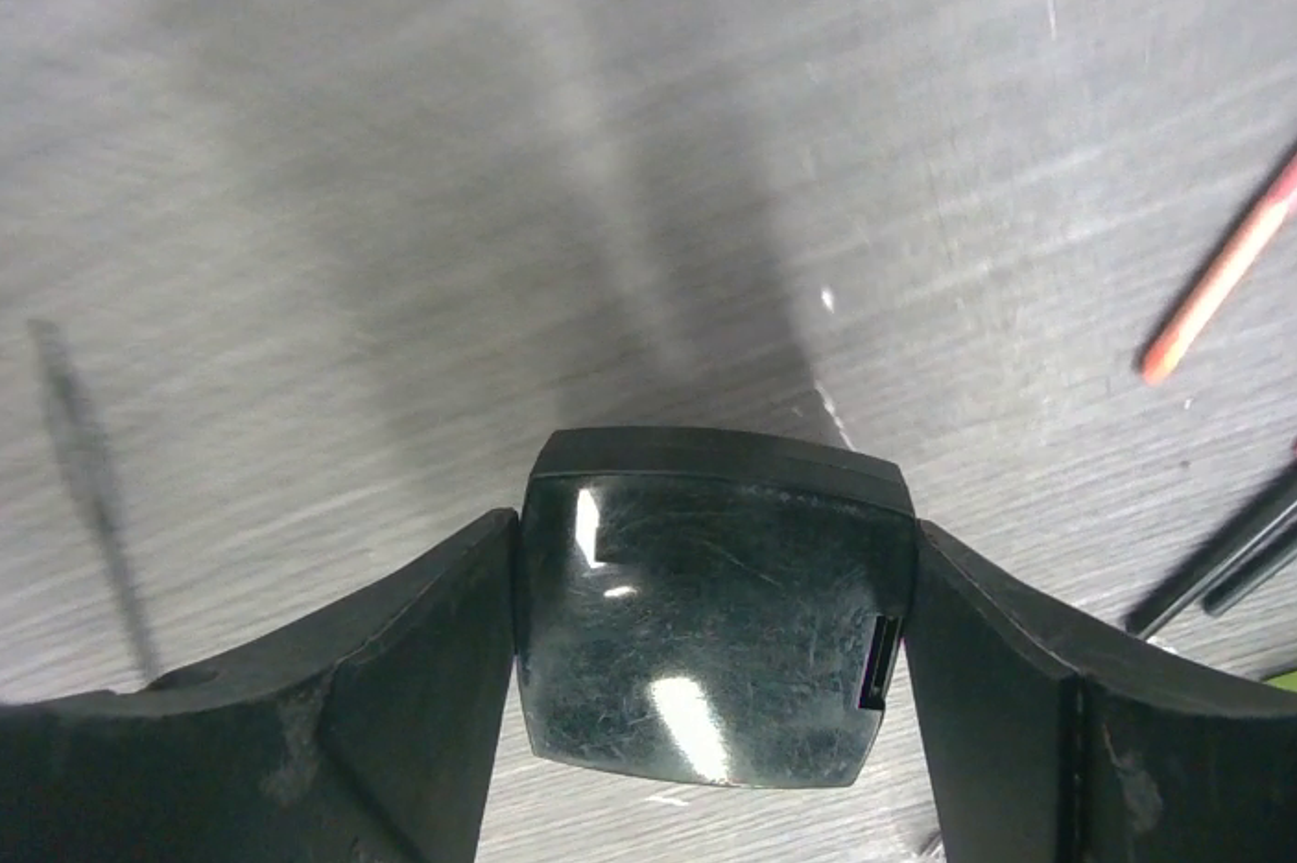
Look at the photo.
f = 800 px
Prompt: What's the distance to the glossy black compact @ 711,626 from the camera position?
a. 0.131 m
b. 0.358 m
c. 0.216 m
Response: a

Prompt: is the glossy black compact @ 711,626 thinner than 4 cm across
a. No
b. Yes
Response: a

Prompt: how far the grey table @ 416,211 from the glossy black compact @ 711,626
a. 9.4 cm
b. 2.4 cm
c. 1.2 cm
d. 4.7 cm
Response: a

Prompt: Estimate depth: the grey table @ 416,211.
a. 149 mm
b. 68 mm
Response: a

